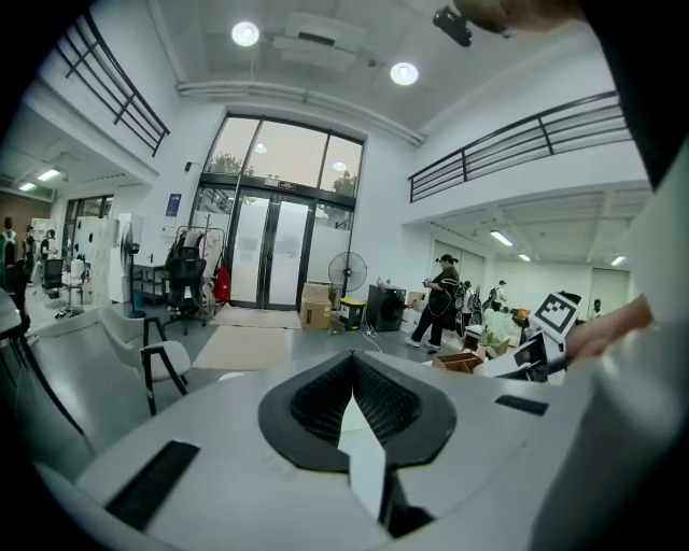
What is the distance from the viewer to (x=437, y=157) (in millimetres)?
2921

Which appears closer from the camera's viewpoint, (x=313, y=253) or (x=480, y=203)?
(x=480, y=203)

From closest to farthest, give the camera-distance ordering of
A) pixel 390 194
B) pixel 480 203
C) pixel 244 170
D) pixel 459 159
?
1. pixel 480 203
2. pixel 459 159
3. pixel 244 170
4. pixel 390 194

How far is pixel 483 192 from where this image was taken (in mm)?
1889

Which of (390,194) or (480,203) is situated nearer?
(480,203)

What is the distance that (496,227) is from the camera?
112.53 inches

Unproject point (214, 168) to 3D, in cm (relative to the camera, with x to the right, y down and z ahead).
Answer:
(-278.0, -217.5, 246.0)

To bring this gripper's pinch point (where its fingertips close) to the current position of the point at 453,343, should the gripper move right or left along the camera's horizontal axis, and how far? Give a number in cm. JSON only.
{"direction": "right", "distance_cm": 206.1}

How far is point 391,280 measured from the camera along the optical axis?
3.736 meters

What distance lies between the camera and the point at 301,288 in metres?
3.339

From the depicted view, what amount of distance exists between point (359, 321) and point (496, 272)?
6451 mm

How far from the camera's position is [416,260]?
3978 mm

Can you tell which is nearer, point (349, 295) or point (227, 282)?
point (227, 282)

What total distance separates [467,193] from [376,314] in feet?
8.701

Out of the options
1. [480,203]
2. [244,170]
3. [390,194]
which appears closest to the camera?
[480,203]

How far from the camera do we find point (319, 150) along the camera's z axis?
3225 mm

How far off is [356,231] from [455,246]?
337.1 cm

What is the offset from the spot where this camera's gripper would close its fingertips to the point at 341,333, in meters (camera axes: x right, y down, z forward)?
(-0.122, 0.973, 2.551)

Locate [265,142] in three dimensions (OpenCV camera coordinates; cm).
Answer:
(-183.3, -287.7, 278.4)

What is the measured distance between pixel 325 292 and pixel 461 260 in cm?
444.8

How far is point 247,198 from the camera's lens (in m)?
2.802

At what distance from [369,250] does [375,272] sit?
0.517 metres

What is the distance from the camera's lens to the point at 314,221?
3342mm

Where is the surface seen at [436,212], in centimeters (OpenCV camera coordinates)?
(169.5, -116.4, 281.3)

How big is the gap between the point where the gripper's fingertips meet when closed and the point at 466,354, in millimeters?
680

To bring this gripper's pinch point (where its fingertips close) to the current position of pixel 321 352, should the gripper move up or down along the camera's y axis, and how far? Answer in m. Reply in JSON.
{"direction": "down", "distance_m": 0.978}

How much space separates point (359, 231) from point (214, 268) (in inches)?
113.70
